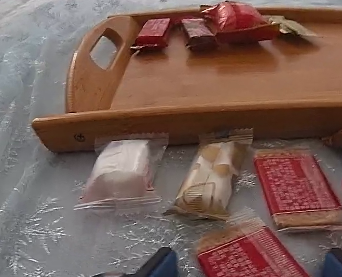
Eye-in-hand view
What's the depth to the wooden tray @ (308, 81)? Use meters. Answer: 0.298
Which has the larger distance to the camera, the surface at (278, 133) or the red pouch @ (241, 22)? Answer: red pouch @ (241, 22)
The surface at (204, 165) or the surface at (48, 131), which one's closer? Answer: surface at (204, 165)
